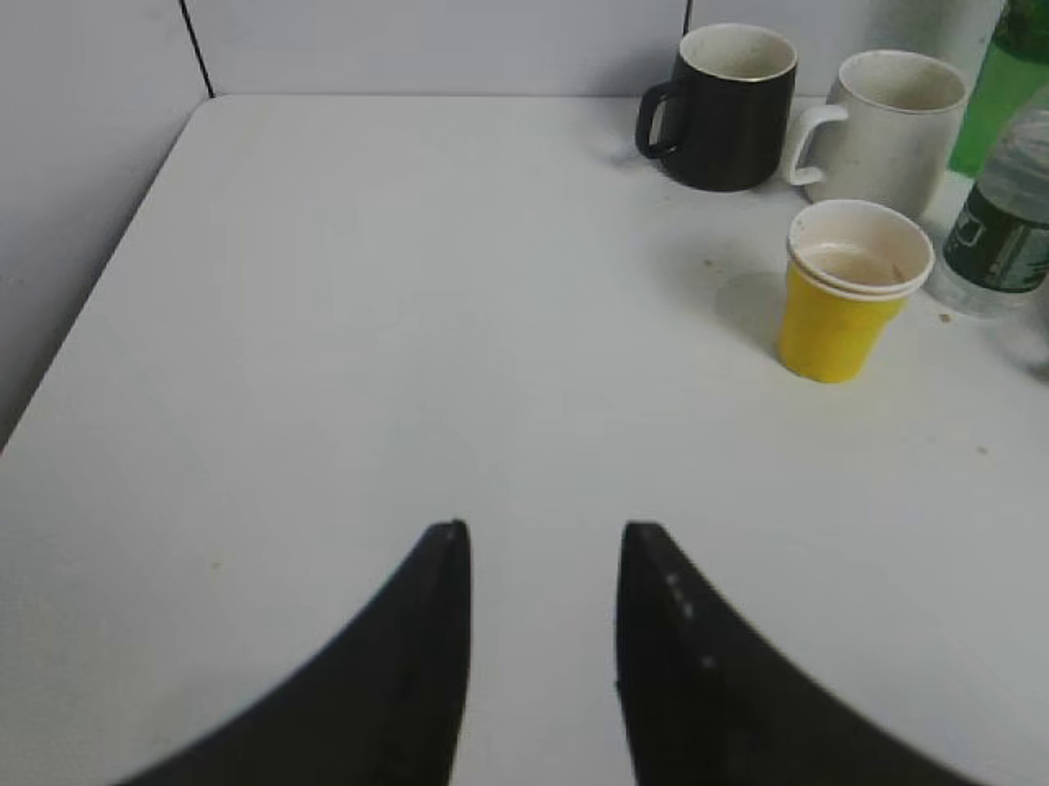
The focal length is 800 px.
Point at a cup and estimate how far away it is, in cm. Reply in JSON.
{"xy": [879, 143], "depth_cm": 51.9}
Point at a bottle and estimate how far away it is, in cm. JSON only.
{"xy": [992, 269], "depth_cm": 47.3}
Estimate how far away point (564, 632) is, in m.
0.354
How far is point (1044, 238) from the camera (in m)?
0.449
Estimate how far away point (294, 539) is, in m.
0.386
